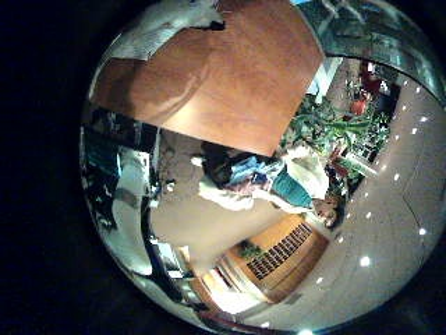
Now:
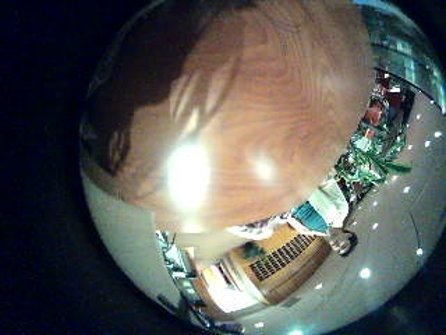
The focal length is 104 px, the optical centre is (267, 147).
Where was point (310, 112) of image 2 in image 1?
[242, 63]
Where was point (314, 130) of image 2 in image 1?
[248, 73]
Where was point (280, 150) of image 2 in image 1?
[228, 78]
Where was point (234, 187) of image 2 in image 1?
[205, 92]
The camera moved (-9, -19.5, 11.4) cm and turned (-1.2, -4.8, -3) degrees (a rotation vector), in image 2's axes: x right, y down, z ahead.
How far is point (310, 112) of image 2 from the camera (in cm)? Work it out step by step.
Same point in image 1: (242, 63)
Lens distortion: too large to triangulate
Depth by eye ~ 11.8 cm
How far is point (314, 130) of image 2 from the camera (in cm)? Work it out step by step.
Same point in image 1: (248, 73)
Lens distortion: too large to triangulate
Depth by eye ~ 14.3 cm
